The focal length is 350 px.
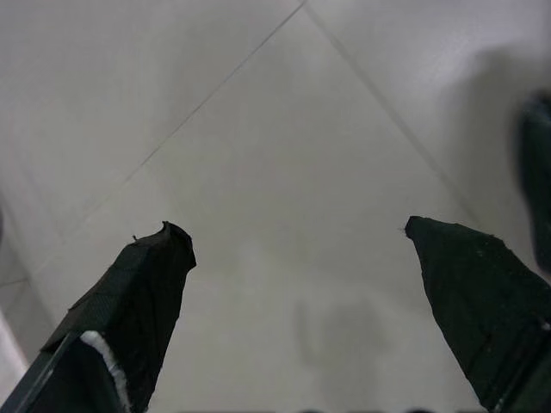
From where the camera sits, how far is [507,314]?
0.213 feet

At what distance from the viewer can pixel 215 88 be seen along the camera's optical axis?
0.447 m

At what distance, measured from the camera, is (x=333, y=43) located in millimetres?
394

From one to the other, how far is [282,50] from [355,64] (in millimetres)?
85

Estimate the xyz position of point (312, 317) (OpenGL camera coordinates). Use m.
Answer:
(0.036, -0.126, -0.408)

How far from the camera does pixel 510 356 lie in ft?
0.214

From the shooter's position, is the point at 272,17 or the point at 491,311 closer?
the point at 491,311

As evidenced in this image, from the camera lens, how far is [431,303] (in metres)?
0.092

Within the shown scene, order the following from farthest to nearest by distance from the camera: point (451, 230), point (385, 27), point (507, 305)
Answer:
point (385, 27) → point (451, 230) → point (507, 305)

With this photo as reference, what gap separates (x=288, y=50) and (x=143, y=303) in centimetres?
39.3

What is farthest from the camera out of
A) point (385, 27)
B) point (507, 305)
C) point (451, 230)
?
point (385, 27)

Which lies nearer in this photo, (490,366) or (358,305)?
(490,366)

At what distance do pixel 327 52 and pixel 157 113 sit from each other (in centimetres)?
23.5

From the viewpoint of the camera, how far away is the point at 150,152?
0.481 metres

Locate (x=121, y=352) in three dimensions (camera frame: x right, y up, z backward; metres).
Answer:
(-0.029, -0.026, -0.065)

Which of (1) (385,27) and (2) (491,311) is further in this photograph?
(1) (385,27)

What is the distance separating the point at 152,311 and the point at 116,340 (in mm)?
12

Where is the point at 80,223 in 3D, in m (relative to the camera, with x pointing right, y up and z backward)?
(-0.293, -0.022, -0.519)

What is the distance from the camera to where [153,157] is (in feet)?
1.543

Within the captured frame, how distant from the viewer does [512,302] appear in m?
0.064

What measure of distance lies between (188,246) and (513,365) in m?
0.079

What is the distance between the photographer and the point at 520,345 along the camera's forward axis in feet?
0.206
